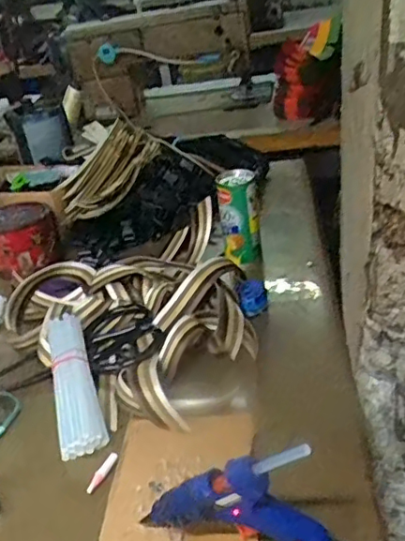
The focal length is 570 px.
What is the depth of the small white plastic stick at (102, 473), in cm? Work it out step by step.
Edge pixels: (117, 454), (86, 492)
Actual span ~ 4.4 cm
Apparent span = sqrt((117 - 86)**2 + (492 - 454)**2) = 49 px
Depth = focal length * actual span / apparent span = 570 * 4.4 / 49 = 51.2 cm
